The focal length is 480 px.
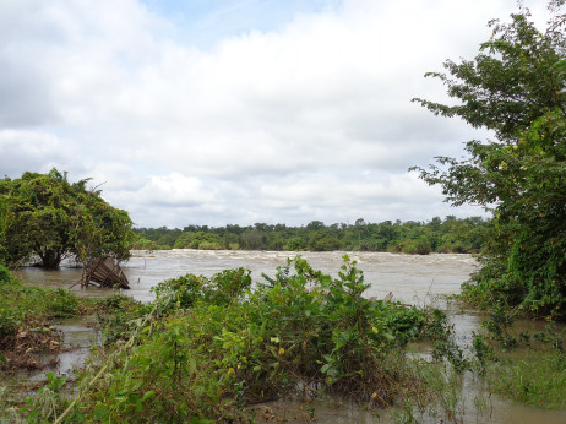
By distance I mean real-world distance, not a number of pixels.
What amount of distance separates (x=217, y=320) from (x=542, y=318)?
796cm

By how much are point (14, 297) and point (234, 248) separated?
149 ft

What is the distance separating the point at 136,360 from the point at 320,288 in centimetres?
297

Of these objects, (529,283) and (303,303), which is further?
(529,283)

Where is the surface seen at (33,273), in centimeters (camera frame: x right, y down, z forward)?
(-963, 241, 1876)

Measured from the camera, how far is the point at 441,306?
12.5m

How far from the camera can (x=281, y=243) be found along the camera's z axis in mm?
56938

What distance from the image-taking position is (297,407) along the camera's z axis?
480 centimetres

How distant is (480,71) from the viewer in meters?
11.7

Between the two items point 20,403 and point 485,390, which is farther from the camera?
point 485,390

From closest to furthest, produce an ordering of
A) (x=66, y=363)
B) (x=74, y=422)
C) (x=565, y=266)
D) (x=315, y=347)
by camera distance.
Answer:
(x=74, y=422) → (x=315, y=347) → (x=66, y=363) → (x=565, y=266)

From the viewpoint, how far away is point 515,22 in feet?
37.9

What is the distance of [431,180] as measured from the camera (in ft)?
36.0

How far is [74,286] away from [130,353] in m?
12.4

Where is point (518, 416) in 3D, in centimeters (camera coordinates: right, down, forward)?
(232, 201, 461)

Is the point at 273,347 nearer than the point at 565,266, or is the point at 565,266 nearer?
the point at 273,347

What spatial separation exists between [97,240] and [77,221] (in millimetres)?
1117

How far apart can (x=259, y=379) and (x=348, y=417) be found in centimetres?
101

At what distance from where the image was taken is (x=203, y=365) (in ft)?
14.3

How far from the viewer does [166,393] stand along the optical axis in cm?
291

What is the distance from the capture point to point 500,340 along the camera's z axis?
25.0 feet

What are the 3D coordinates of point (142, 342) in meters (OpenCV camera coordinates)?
(-1.18, 1.10, 4.05)

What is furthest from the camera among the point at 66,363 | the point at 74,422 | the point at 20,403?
the point at 66,363
